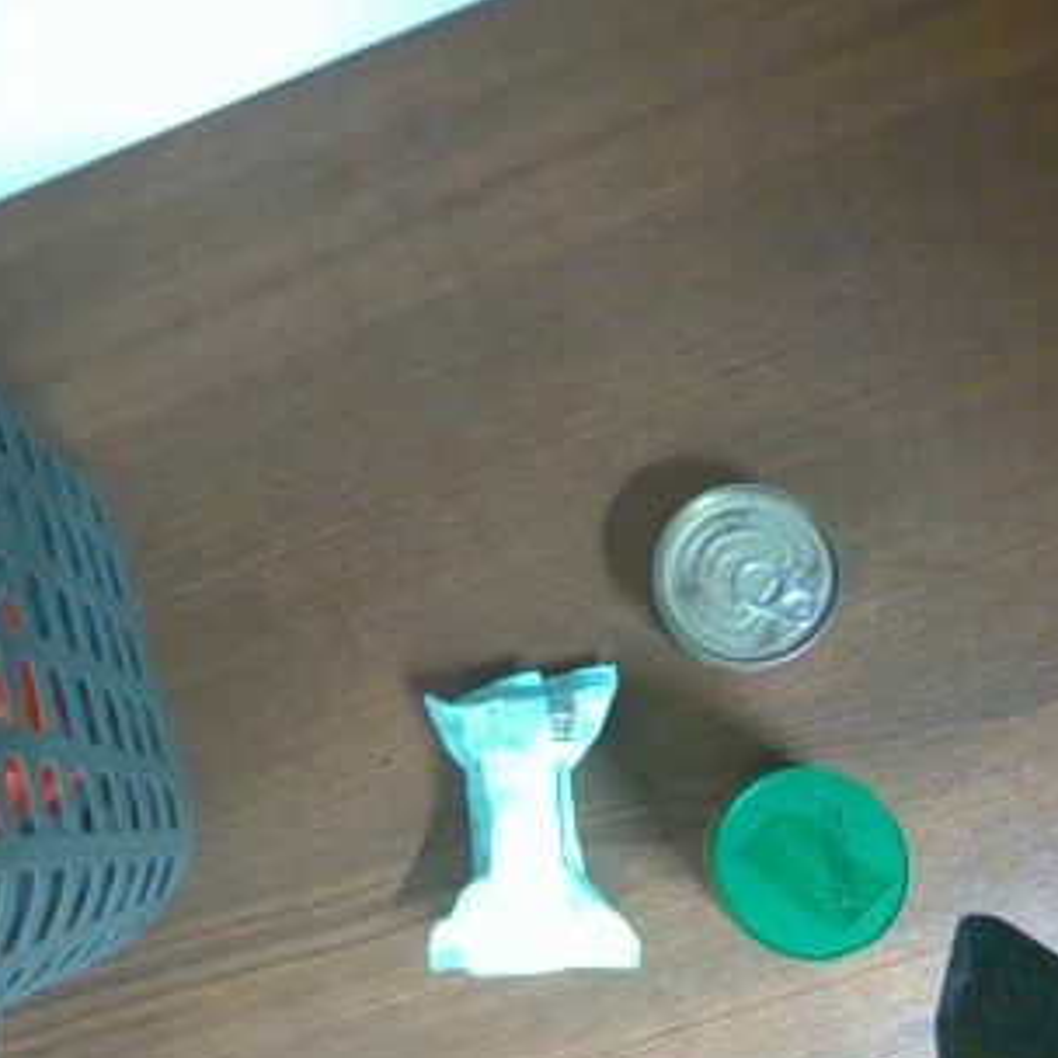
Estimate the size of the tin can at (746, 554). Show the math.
True size: about 7.5 cm
Opposite edges: (746, 485), (746, 666)
Apparent size = 666 - 485 = 181 px
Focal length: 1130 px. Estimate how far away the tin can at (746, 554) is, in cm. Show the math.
Distance from the camera = focal length * true size / apparent size = 1130 * 7.5 / 181 = 46.8 cm
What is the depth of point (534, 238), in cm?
54.5
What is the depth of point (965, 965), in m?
0.09
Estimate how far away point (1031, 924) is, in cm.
44.7
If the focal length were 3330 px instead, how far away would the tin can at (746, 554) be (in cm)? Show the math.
Distance from the camera = focal length * true size / apparent size = 3330 * 7.5 / 181 = 138.0 cm
